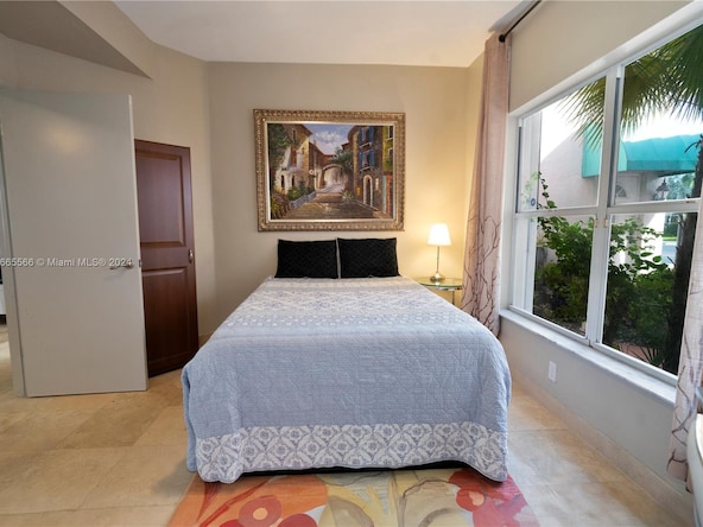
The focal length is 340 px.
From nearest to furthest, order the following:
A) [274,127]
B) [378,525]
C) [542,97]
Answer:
[378,525], [542,97], [274,127]

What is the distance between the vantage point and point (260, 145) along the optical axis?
3.32 metres

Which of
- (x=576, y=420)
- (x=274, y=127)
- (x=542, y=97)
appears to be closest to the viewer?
(x=576, y=420)

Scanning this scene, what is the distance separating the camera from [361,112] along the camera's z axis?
3.35m

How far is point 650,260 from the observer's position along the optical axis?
5.54ft

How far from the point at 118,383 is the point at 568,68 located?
3.68 meters

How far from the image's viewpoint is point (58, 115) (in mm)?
2296

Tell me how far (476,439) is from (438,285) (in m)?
1.72

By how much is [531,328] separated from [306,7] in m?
2.79

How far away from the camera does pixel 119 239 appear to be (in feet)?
7.92

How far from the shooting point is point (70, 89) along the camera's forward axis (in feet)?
8.42

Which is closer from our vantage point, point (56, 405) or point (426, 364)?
point (426, 364)

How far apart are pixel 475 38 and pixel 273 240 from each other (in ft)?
8.32

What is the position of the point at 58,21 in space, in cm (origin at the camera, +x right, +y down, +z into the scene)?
(-177, -146, 209)

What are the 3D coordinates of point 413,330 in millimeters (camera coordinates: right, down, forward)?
(300, 321, 1614)

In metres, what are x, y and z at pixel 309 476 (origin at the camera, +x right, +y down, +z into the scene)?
(-0.20, 1.02, 1.63)

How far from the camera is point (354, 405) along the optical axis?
5.10 ft

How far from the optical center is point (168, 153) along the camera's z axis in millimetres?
2932

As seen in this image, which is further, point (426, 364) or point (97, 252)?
point (97, 252)

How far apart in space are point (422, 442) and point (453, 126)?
3001mm

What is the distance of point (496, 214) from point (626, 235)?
38.6 inches

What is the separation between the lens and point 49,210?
234 centimetres

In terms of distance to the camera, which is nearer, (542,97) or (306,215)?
(542,97)
